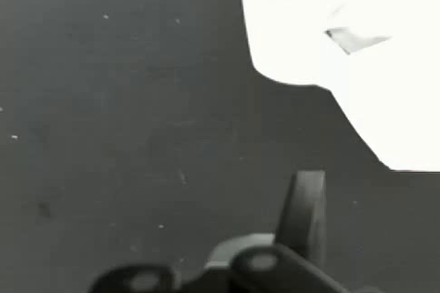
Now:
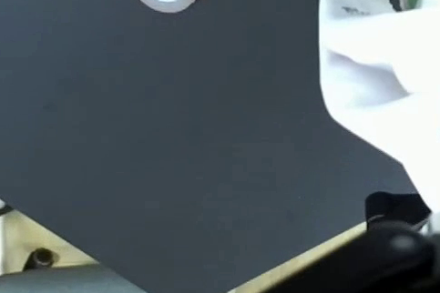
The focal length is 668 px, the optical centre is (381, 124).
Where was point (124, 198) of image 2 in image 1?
out of view
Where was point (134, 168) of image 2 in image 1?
out of view
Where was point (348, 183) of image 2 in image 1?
out of view
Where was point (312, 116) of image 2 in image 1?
out of view
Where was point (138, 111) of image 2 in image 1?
out of view
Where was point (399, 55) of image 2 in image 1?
out of view
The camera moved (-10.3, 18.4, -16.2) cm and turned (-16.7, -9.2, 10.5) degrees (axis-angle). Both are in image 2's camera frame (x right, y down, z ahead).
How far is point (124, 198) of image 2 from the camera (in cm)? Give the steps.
Same point in image 1: out of view, so can't triangulate
Depth ≈ 73.1 cm
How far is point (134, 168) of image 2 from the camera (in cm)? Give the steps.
Same point in image 1: out of view, so can't triangulate
Depth ≈ 70.5 cm
